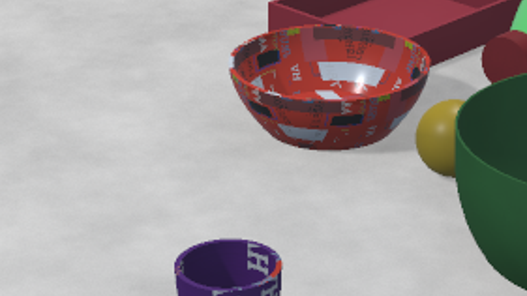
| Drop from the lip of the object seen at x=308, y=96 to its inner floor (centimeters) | 3 |
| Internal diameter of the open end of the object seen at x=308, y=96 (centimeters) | 10 |
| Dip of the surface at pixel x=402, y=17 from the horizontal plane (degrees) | 0 |
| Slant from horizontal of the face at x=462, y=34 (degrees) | 90 |
